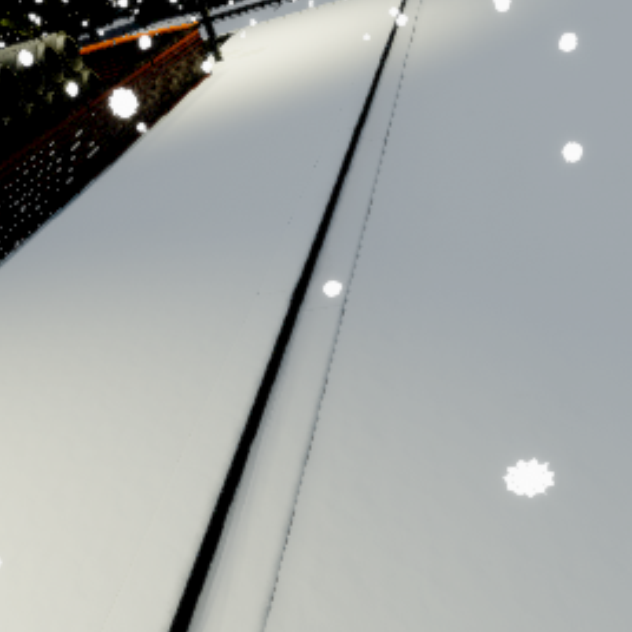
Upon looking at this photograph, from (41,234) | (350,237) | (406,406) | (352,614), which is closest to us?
(352,614)

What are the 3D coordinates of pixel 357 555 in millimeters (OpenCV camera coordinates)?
(225, 1328, 4007)

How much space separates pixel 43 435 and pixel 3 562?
1.40 meters

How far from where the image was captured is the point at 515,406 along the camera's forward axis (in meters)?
4.88

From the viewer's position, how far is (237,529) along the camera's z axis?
4.32 meters

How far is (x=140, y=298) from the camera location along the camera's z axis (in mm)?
7533

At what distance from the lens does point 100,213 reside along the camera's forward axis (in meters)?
10.7

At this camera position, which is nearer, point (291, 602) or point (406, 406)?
point (291, 602)

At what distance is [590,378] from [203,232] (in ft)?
16.8

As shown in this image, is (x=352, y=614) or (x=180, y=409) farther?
(x=180, y=409)

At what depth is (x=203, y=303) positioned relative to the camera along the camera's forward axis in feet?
23.0

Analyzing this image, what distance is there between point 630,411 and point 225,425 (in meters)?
2.53

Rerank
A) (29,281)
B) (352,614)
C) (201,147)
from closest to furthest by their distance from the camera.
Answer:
(352,614)
(29,281)
(201,147)

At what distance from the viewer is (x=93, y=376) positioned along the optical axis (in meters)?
6.24

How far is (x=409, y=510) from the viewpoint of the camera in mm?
4231

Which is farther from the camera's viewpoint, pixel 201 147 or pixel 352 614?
pixel 201 147

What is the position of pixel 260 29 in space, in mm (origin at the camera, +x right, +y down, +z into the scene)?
(-1705, -8256, 24216)

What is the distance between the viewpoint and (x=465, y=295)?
6410mm

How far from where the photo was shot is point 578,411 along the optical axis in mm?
4691

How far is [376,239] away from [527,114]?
3707 mm

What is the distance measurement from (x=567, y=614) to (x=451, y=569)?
0.61m

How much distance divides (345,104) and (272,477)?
8764 millimetres

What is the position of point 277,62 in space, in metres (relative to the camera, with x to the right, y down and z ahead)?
(-0.91, -5.45, 17.99)
